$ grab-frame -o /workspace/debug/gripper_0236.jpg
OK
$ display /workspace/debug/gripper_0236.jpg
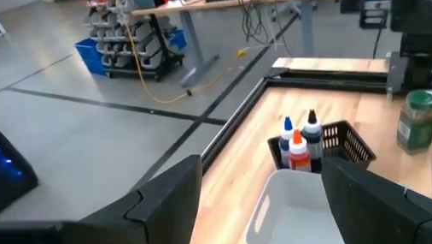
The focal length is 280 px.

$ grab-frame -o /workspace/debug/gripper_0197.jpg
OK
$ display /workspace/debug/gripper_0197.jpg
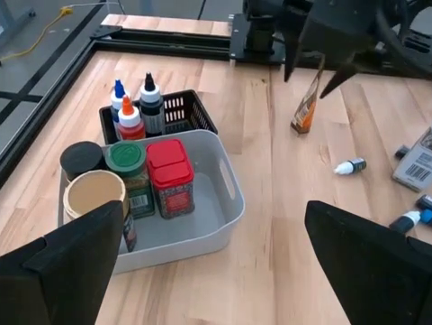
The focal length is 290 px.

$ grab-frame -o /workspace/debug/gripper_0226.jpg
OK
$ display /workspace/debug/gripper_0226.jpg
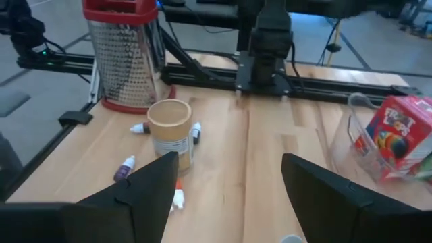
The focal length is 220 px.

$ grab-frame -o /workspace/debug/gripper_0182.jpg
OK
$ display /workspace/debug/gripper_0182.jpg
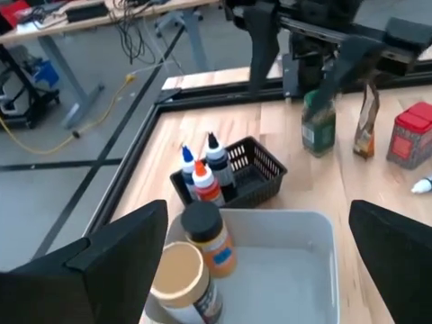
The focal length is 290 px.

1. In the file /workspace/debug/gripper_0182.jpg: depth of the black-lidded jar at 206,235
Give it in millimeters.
319 mm
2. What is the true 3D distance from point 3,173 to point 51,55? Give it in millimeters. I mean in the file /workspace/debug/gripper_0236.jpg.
3268 mm
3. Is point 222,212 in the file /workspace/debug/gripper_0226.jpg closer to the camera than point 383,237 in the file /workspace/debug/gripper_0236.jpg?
no
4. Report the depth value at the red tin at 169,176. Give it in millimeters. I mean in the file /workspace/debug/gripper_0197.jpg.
323 mm
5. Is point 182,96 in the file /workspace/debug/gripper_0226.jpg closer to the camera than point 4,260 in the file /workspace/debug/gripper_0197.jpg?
no
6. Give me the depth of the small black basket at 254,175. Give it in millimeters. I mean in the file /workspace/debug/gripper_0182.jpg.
502 mm
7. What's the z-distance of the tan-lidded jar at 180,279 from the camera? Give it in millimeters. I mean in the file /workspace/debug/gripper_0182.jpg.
279 mm
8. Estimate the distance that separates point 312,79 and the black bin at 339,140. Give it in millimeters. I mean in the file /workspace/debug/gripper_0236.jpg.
264 mm
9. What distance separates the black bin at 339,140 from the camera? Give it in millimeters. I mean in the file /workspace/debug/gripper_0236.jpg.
513 mm
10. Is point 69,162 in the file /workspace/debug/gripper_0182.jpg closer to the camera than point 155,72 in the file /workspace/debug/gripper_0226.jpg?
no
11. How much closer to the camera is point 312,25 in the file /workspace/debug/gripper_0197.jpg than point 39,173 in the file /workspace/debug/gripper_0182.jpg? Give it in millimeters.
1899 mm
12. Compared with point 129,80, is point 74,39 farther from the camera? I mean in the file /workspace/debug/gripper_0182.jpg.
yes
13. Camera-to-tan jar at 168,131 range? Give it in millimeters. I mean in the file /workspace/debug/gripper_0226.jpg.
281 mm
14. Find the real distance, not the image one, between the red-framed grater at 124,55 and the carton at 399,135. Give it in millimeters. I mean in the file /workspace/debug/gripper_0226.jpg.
459 mm
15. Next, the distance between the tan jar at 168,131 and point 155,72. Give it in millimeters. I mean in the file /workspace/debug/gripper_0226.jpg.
192 mm
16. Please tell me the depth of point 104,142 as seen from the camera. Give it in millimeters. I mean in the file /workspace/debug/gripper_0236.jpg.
2349 mm
